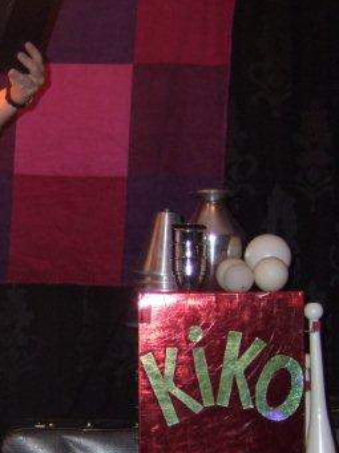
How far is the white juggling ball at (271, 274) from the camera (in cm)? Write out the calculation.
Edges: (271, 257), (271, 292)
Real size ≈ 8.0 cm
Size in pixels = 292 − 257 = 35 px
Focal length ≈ 930 px
Distance from the camera = focal length × real size ÷ size in pixels = 930 × 8.0 ÷ 35 = 212.6 cm
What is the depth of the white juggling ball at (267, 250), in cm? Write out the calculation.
Edges: (243, 255), (291, 255)
Real size ≈ 11.4 cm
Size in pixels = 291 − 243 = 48 px
Distance from the camera = focal length × real size ÷ size in pixels = 930 × 11.4 ÷ 48 = 220.9 cm
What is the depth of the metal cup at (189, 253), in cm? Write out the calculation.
Edges: (189, 223), (189, 291)
Real size ≈ 15.5 cm
Size in pixels = 291 − 223 = 68 px
Distance from the camera = focal length × real size ÷ size in pixels = 930 × 15.5 ÷ 68 = 212.0 cm
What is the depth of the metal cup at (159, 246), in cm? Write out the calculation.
Edges: (160, 210), (157, 292)
Real size ≈ 23.1 cm
Size in pixels = √((160 − 157)² + (292 − 210)²) = 82 px
Distance from the camera = focal length × real size ÷ size in pixels = 930 × 23.1 ÷ 82 = 262.0 cm
